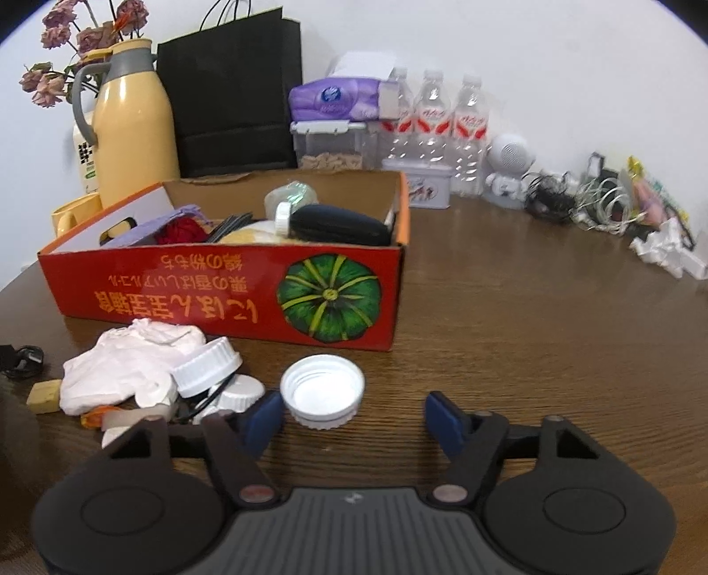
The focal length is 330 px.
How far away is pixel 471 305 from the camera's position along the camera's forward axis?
254 mm

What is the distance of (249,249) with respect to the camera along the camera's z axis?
170mm

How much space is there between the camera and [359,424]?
0.162 metres

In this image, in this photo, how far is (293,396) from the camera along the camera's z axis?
147mm

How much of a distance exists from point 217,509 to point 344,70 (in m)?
0.549

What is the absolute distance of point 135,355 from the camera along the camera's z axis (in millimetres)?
184

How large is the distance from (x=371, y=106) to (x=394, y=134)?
0.381 feet

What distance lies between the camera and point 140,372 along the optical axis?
17.5 cm

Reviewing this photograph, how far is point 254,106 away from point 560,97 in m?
0.551

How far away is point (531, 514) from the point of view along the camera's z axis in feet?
0.151

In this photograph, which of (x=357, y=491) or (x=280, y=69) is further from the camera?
(x=280, y=69)

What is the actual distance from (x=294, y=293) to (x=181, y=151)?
0.483 m

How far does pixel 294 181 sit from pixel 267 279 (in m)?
0.234

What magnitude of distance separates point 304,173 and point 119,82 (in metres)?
0.328

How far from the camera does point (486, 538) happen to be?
0.142 feet

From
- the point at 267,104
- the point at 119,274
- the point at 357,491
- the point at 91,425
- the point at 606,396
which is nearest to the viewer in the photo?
the point at 357,491

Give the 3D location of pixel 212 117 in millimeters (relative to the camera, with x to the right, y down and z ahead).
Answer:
(-236, -334, 434)

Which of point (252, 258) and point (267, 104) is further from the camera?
point (267, 104)

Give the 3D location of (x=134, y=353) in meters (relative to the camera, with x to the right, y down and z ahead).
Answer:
(-0.149, 0.023, 0.186)

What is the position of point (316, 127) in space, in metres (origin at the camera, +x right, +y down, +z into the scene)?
(-0.055, -0.271, 0.406)

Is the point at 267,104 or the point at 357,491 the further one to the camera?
the point at 267,104

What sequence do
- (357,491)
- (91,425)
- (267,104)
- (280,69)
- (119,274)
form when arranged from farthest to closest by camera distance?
(267,104) → (280,69) → (119,274) → (91,425) → (357,491)

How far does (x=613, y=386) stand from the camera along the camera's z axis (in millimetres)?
175
